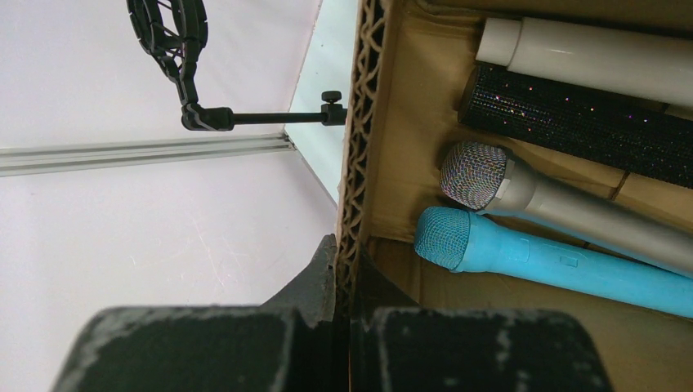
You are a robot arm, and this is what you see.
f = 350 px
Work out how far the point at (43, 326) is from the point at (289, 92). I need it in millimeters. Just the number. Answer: 550
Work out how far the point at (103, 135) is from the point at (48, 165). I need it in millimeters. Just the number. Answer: 91
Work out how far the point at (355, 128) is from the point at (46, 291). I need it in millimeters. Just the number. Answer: 544
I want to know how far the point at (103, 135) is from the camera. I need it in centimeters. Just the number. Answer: 58.8
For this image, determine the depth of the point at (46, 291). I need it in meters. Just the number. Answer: 0.447
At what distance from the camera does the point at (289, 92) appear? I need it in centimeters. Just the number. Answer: 74.0
